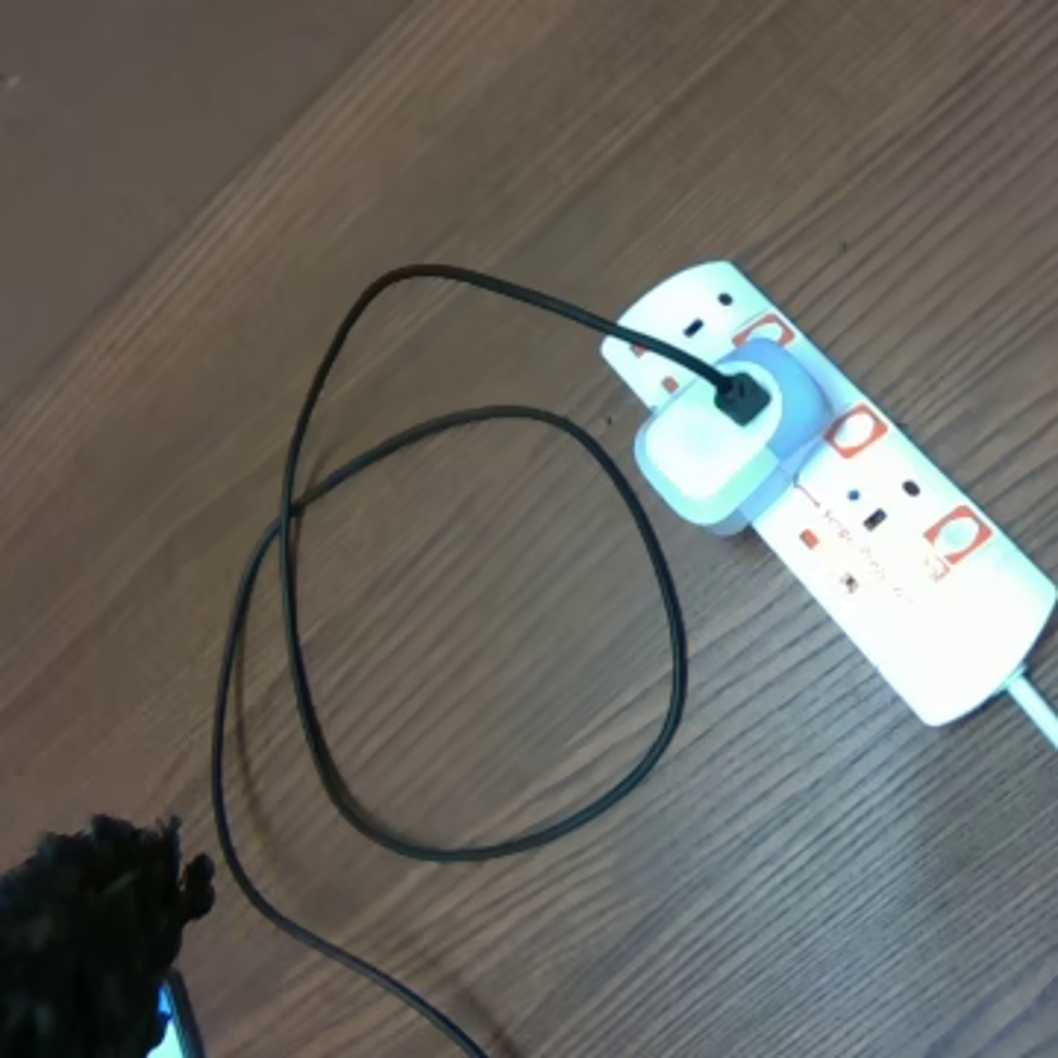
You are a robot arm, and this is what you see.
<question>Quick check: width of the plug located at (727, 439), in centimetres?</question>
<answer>That'd be about 6.6 cm.</answer>
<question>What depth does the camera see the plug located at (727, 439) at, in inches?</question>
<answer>13.3 in from the camera.</answer>
